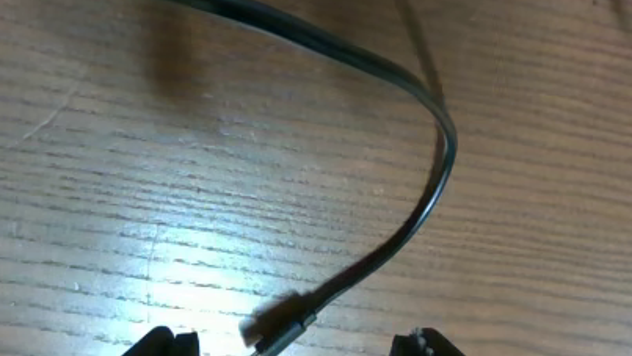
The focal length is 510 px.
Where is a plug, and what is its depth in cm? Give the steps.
Pixel: (279, 323)
Opposite edges: (257, 311), (288, 345)
Size in pixels = sqrt((288 - 257)^2 + (345 - 311)^2) = 46 px
Physical size: about 1.5 cm
Distance = focal length * physical size / size in pixels = 510 * 1.5 / 46 = 16.6 cm
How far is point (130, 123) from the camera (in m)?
0.139
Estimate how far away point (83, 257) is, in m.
0.148
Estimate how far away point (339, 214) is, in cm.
15.7
